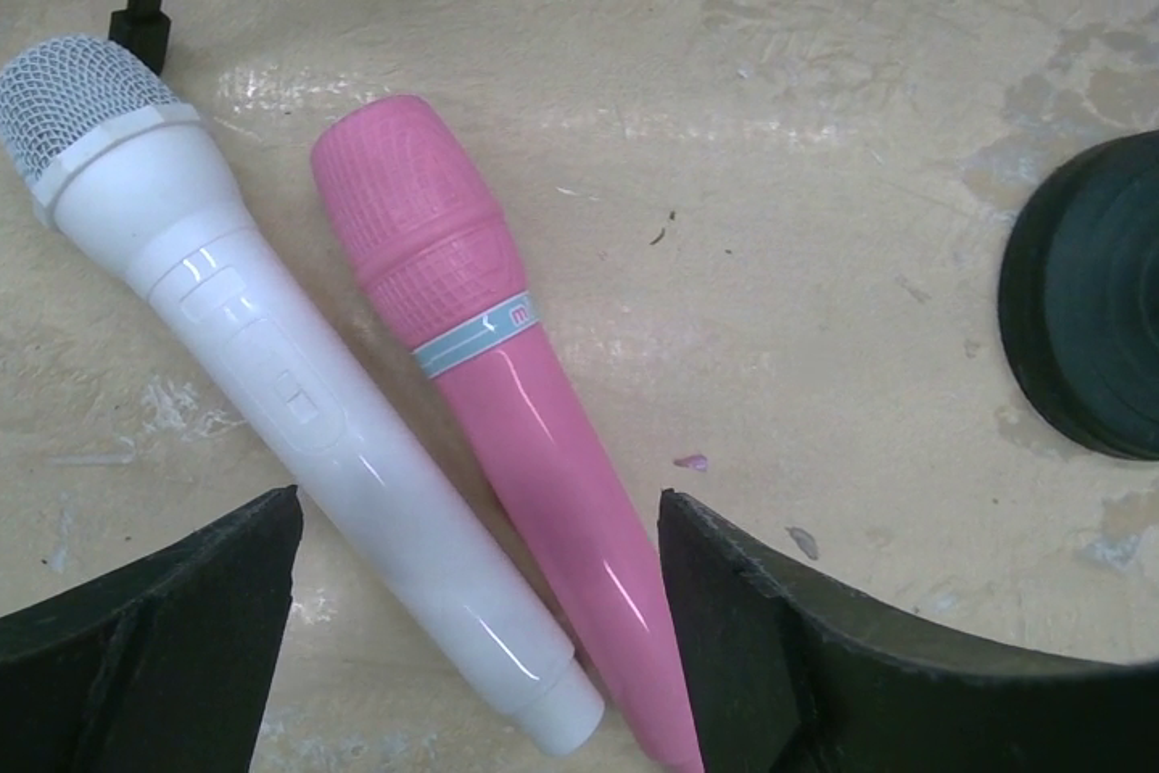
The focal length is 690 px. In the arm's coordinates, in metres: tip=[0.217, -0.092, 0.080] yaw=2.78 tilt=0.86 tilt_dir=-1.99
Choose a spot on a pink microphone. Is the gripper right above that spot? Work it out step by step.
Pink microphone: pixel (417, 218)
Spot straight below the gripper: (473, 472)
Offset right in the picture ≈ -0.015 m
Offset up in the picture ≈ 0.068 m
Picture right, in the arm's axes = (cos(yaw), sin(yaw)) = (cos(2.78), sin(2.78)) = (-0.935, 0.354)
Picture up, in the arm's axes = (-sin(yaw), cos(yaw)) = (-0.354, -0.935)
Move = offset right × picture right + offset up × picture up = -0.015 × (-0.935, 0.354) + 0.068 × (-0.354, -0.935) = (-0.010, -0.069) m
New position = tip + move = (0.217, -0.092) + (-0.010, -0.069) = (0.207, -0.161) m
Distance to move = √((-0.010)² + (-0.069)²) = 0.070 m
Lined up (within 0.02 m)? 0.070 ≥ 0.02, so no
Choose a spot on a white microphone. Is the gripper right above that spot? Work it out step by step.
White microphone: pixel (110, 145)
Spot straight below the gripper: (473, 472)
Offset right in the picture ≈ -0.088 m
Offset up in the picture ≈ 0.083 m
Picture right, in the arm's axes = (cos(yaw), sin(yaw)) = (cos(2.78), sin(2.78)) = (-0.935, 0.354)
Picture up, in the arm's axes = (-sin(yaw), cos(yaw)) = (-0.354, -0.935)
Move = offset right × picture right + offset up × picture up = -0.088 × (-0.935, 0.354) + 0.083 × (-0.354, -0.935) = (0.053, -0.109) m
New position = tip + move = (0.217, -0.092) + (0.053, -0.109) = (0.270, -0.201) m
Distance to move = √(0.053² + (-0.109)²) = 0.121 m
Lined up (within 0.02 m)? 0.121 ≥ 0.02, so no
